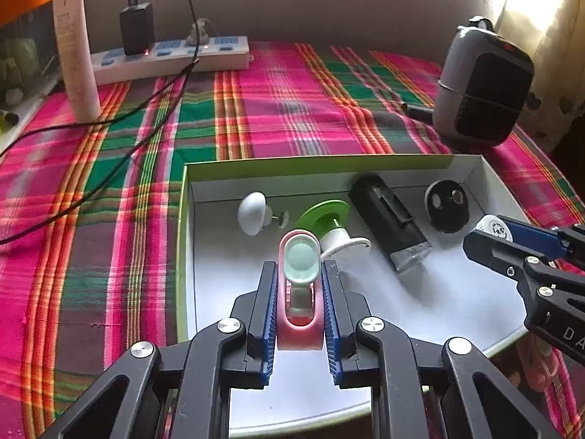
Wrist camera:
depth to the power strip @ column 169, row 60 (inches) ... 11.9
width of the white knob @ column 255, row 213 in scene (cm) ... 2.1
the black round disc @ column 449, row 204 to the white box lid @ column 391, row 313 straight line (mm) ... 96
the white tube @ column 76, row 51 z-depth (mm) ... 182
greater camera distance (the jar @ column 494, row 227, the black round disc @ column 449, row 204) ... black round disc
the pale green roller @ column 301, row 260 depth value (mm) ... 112
